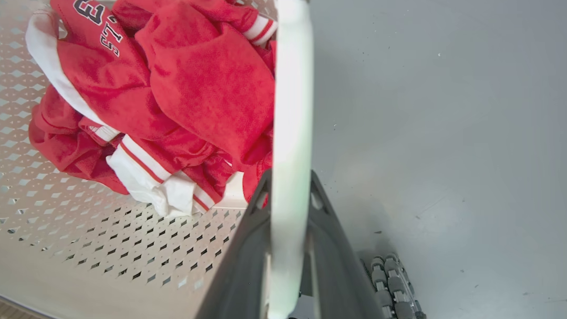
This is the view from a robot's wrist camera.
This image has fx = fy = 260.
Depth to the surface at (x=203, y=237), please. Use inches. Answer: 9.4 inches
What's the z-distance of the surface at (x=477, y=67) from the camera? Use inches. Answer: 15.3 inches
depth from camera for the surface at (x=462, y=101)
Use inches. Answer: 16.0 inches
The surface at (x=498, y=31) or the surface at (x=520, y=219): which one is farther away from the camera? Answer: the surface at (x=520, y=219)
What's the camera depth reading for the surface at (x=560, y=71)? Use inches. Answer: 14.4 inches
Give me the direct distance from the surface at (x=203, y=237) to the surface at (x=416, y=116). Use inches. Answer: 14.8 inches
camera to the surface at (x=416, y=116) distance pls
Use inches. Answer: 16.8 inches
